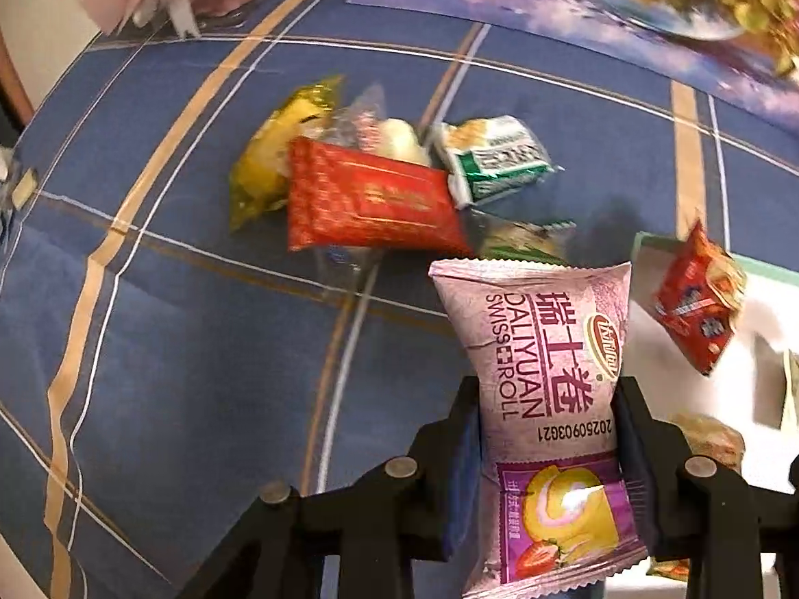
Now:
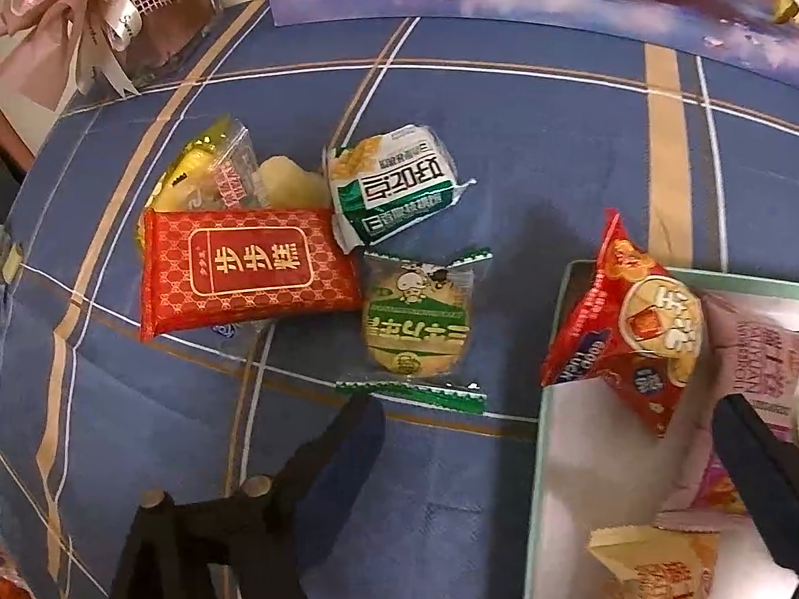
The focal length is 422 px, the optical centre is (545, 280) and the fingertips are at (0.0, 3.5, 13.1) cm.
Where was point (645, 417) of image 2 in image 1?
[699, 356]
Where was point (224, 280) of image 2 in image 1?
[375, 209]
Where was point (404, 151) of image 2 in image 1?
[508, 136]
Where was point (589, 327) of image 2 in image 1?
[689, 284]
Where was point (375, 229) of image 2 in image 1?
[482, 193]
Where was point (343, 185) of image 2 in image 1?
[460, 153]
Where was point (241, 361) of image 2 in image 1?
[341, 291]
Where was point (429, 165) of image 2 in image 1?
[529, 150]
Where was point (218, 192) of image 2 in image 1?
[357, 136]
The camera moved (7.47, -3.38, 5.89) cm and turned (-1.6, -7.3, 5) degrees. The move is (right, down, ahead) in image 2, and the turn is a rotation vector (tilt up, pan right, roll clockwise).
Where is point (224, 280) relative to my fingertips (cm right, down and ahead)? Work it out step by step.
Match in image 1: (375, 209)
Lens distortion: too large to triangulate
Estimated depth ~ 14.0 cm
Right of the camera ~ -13.5 cm
Down from the camera ~ 0.0 cm
Offset = (right, down, depth) - fingertips = (-13.5, 0.0, 14.0) - (0.0, 3.5, 13.1) = (-13.5, -3.5, 0.9) cm
Between the fingers? no
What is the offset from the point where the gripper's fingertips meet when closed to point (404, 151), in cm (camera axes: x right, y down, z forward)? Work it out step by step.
Match in image 1: (508, 136)
Lens distortion: small
Corrected for the turn = (508, 136) rotated by (1.6, 7.3, -5) degrees = (549, 125)
Disparity in x = 549 - 404 = 145 px
Pixels from centre = 549 - 545 = 4 px
Depth = (focal length * move right - pixels from centre * move ahead) / disparity = (422 * 7.47 - 4 * 5.89) / 145 = (3152.34 - 23.56) / 145 = 3128.78 / 145 = 21.6 cm
Right of the camera ~ -7.8 cm
Down from the camera ~ -7.1 cm
Offset = (right, down, depth) - fingertips = (-7.8, -7.1, 21.6) - (0.0, 3.5, 13.1) = (-7.8, -10.6, 8.5) cm
Between the fingers? no
